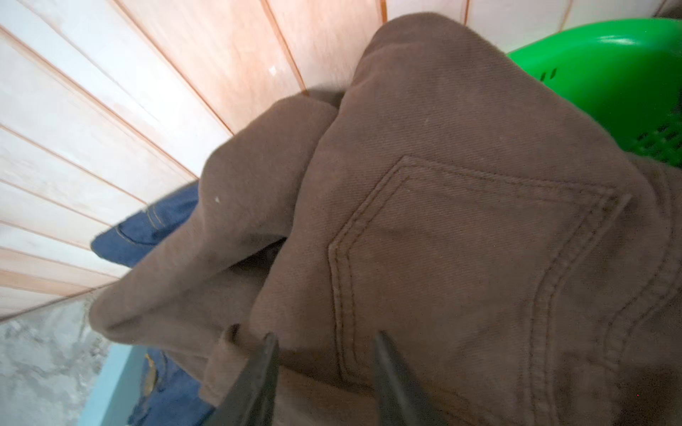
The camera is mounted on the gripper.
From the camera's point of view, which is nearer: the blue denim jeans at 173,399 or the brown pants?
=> the brown pants
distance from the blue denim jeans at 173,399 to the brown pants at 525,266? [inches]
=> ~8.5 in
